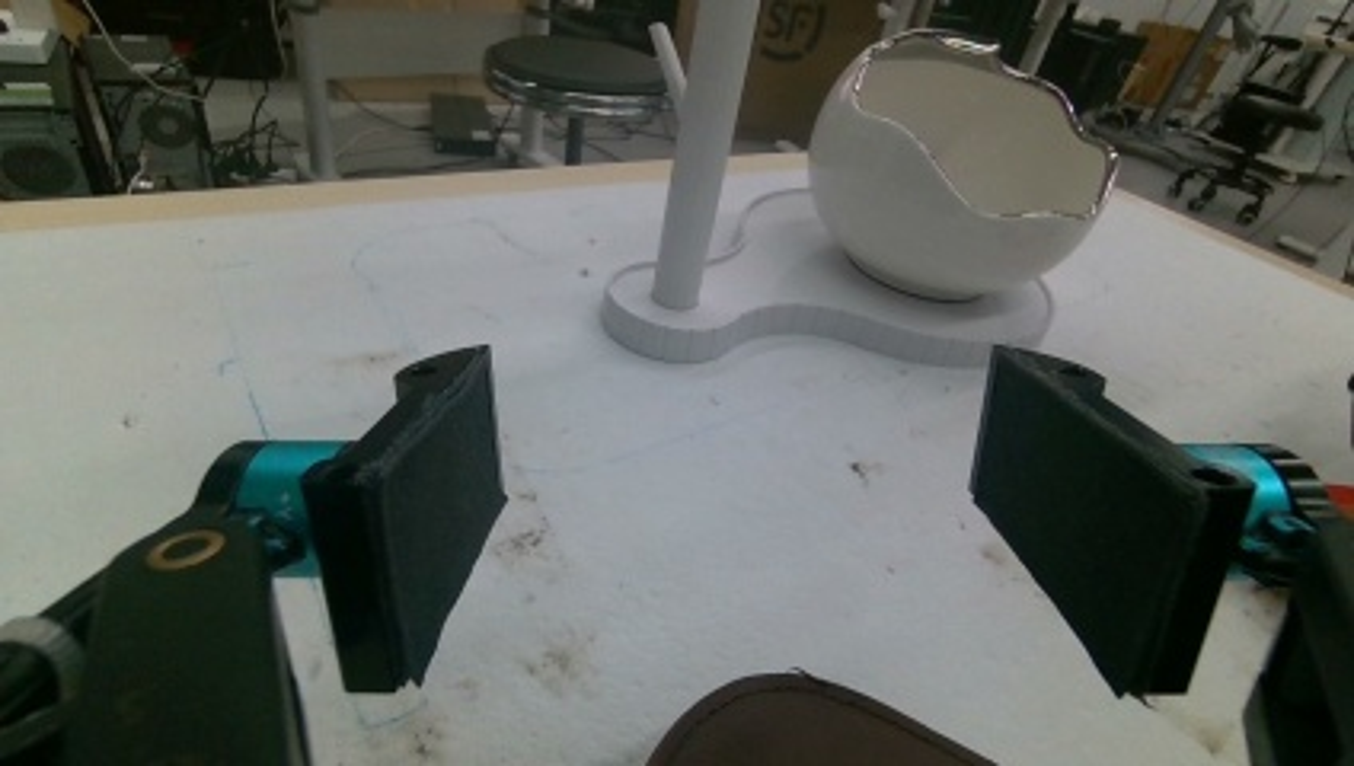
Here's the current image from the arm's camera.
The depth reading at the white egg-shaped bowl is 285 mm.
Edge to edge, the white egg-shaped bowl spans 127 mm.
